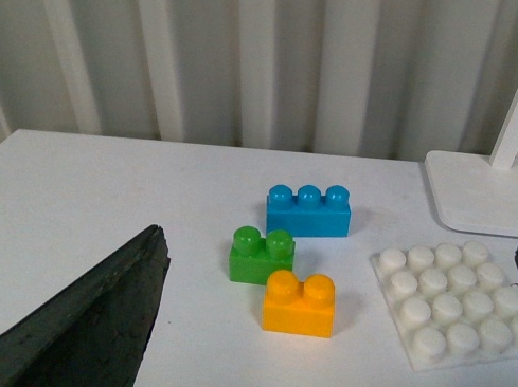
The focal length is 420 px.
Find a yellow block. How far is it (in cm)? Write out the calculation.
Location: (297, 309)
Edges: (265, 298), (334, 307)
Size in the image = √((334 − 265)² + (307 − 298)²) = 70 px
Real size ≈ 6.2 cm
Depth = focal length × real size ÷ size in the image = 420 × 6.2 ÷ 70 = 37.2 cm
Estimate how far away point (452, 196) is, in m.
0.564
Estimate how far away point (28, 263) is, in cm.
44.8
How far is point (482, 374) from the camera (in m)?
0.368
